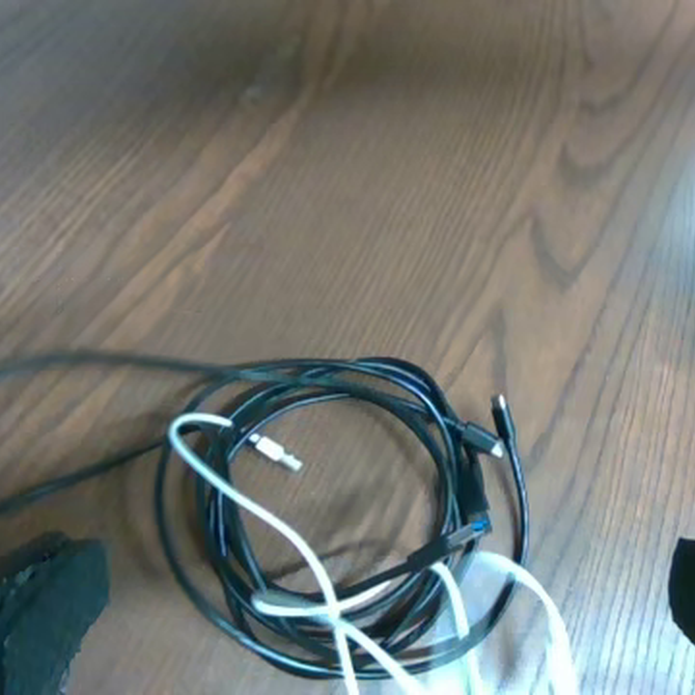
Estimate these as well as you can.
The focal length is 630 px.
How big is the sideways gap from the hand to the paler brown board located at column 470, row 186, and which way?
Right: 0.055 meters.
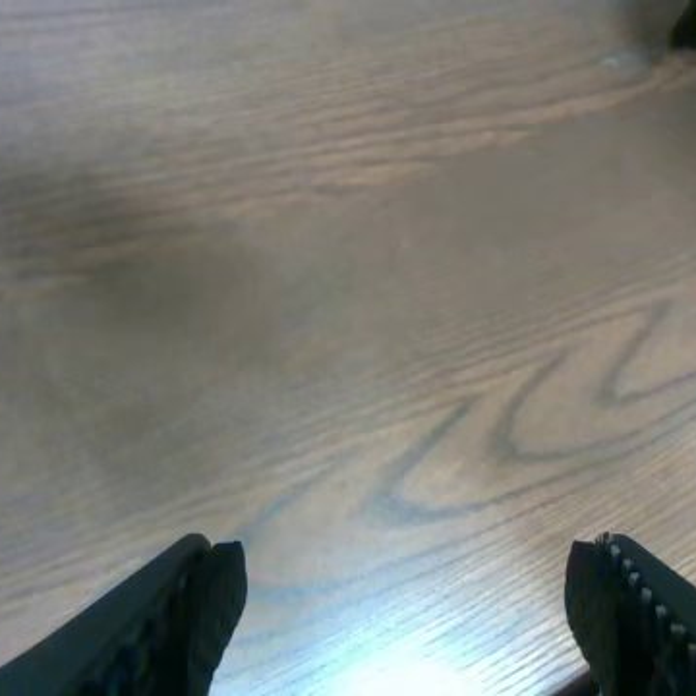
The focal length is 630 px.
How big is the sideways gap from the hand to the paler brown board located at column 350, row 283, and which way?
Left: 0.043 meters.
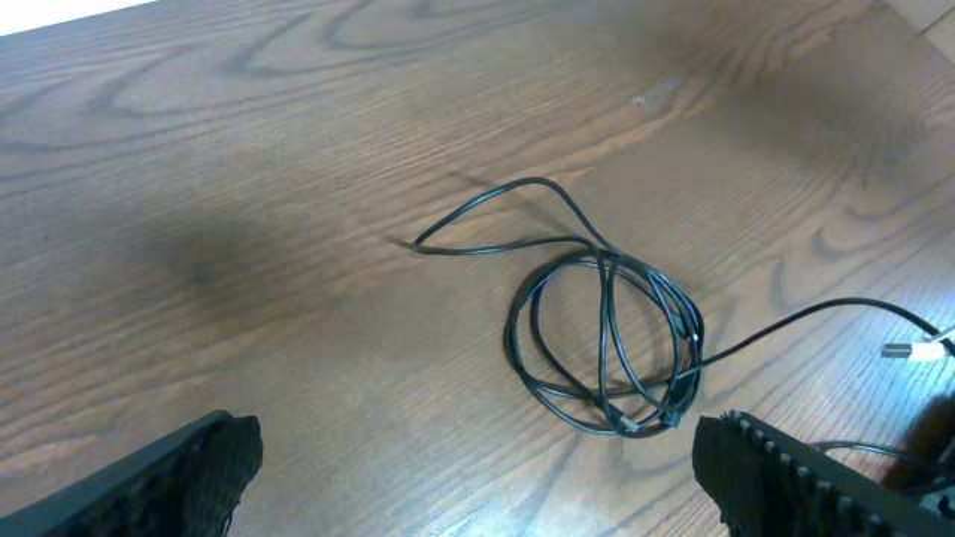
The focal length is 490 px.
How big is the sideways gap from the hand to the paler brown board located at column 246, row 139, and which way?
Left: 0.202 meters.
